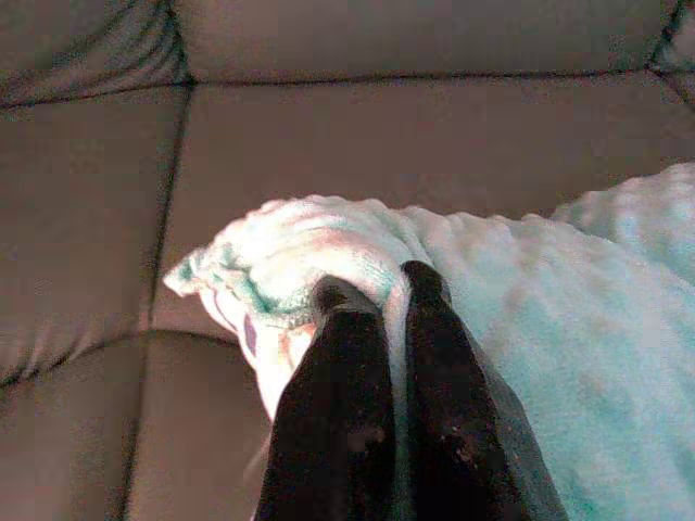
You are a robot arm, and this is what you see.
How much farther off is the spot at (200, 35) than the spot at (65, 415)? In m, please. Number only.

0.143

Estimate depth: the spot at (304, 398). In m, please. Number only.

0.064

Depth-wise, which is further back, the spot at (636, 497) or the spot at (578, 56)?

spot at (578, 56)

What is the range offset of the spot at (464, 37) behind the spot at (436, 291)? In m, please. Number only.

0.346

